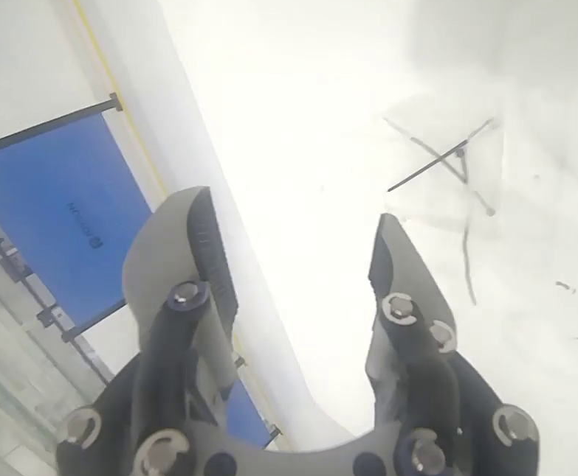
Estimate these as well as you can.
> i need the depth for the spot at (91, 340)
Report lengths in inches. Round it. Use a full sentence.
The camera is separated from the spot at (91, 340) by 118in.
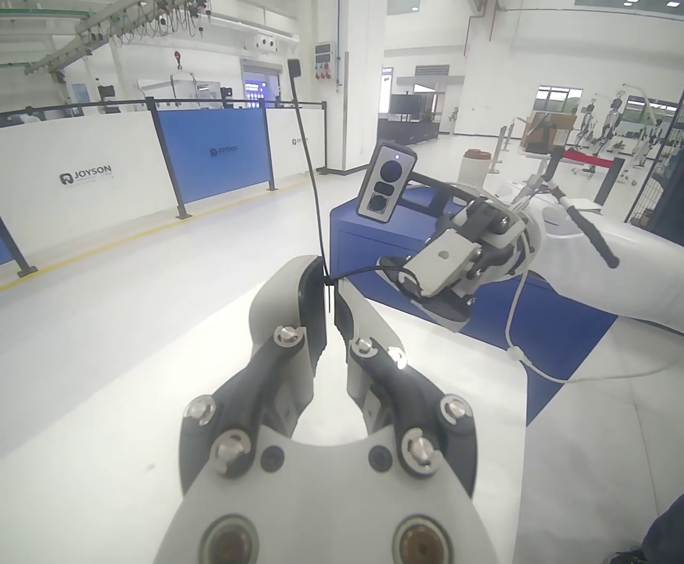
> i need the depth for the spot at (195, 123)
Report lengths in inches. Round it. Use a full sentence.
The camera is separated from the spot at (195, 123) by 105in.
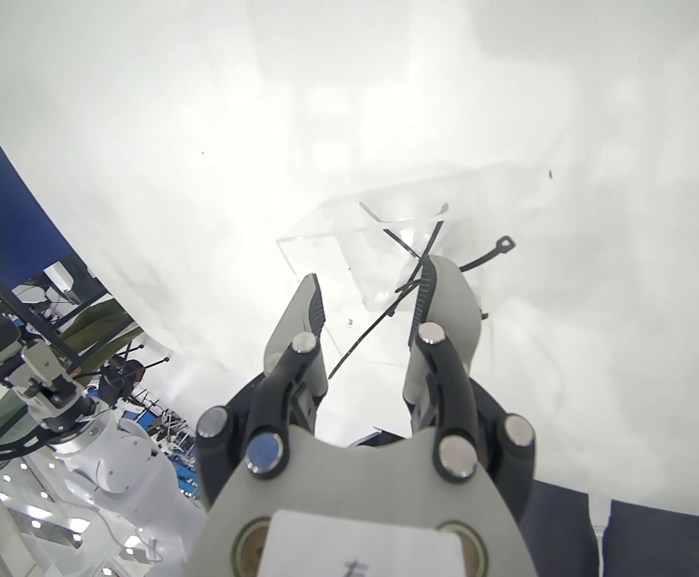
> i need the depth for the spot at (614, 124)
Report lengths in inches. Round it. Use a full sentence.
The camera is separated from the spot at (614, 124) by 3in.
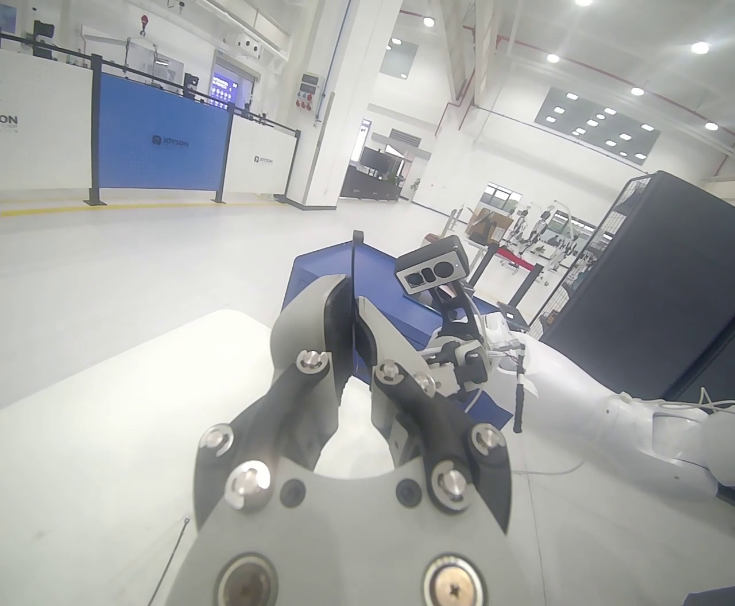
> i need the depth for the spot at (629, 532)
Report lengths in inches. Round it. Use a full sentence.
The camera is separated from the spot at (629, 532) by 51in.
